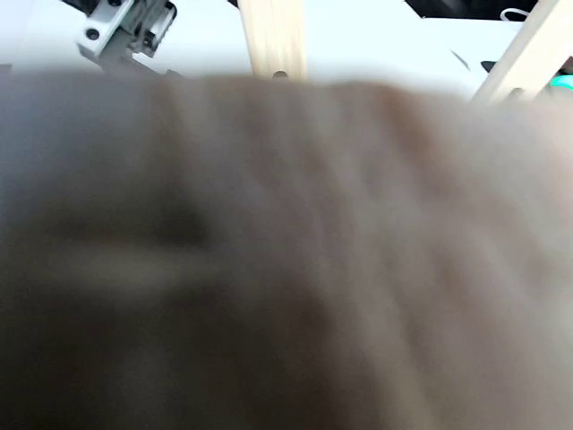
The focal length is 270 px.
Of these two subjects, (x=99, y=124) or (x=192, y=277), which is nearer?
(x=192, y=277)

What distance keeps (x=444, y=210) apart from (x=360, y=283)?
3.9 cm

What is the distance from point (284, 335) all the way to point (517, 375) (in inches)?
2.15

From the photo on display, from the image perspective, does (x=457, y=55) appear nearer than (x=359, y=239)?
No

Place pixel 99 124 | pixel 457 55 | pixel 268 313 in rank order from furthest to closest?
pixel 457 55 > pixel 99 124 > pixel 268 313

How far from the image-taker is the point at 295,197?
0.267 feet

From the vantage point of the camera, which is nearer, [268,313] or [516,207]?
[268,313]

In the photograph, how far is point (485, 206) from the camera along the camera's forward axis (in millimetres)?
88

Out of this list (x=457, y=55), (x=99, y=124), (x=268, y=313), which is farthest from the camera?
(x=457, y=55)

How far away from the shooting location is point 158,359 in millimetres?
56

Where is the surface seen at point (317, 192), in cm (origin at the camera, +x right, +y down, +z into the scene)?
(0.8, -1.1, 8.3)

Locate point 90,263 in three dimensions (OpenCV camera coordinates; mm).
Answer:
(-49, 9, 66)

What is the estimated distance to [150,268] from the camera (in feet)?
0.22

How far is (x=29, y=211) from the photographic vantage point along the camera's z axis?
0.07 metres

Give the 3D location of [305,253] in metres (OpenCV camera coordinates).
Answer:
(0.004, 0.007, 0.073)

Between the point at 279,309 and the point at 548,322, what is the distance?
0.07 metres

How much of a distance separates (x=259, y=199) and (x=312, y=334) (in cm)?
4.0

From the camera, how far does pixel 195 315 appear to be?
0.202ft

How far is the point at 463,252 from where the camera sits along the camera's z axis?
0.08 metres

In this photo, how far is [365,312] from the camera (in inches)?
2.58

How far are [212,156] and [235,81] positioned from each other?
0.120 feet

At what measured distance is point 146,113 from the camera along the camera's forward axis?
0.09 meters
